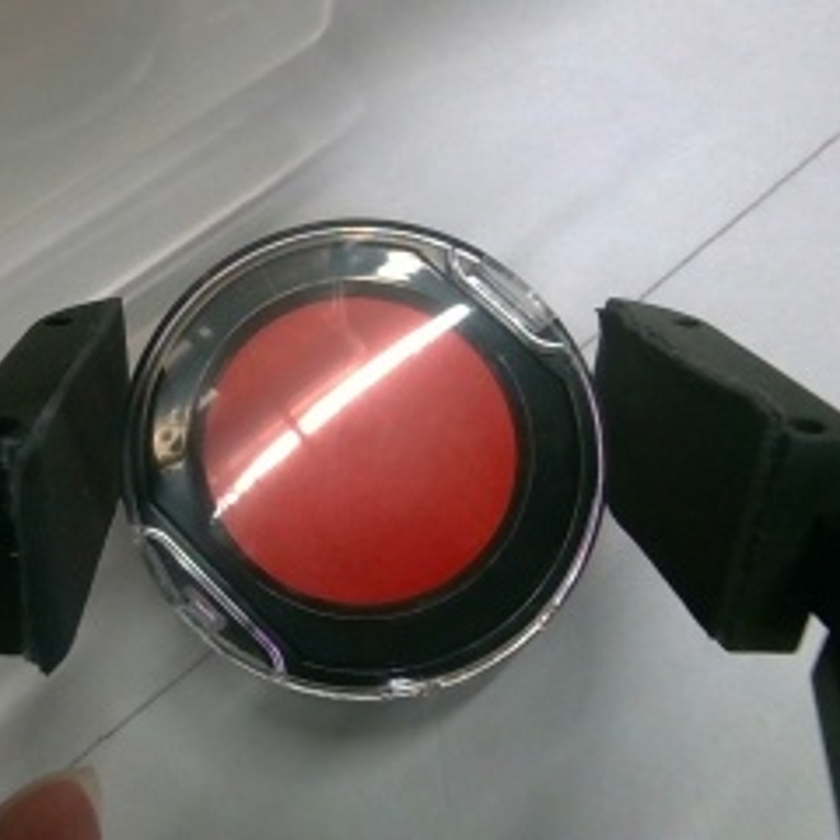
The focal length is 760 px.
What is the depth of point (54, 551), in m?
0.077
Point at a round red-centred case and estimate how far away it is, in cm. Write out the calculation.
Pixel: (365, 456)
Opposite edges: (364, 222), (364, 698)
Apparent size = 698 − 222 = 476 px
Actual size ≈ 5.5 cm
Distance from the camera = focal length × actual size / apparent size = 760 × 5.5 / 476 = 8.8 cm
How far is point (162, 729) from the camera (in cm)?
10.3
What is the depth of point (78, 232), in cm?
12.1
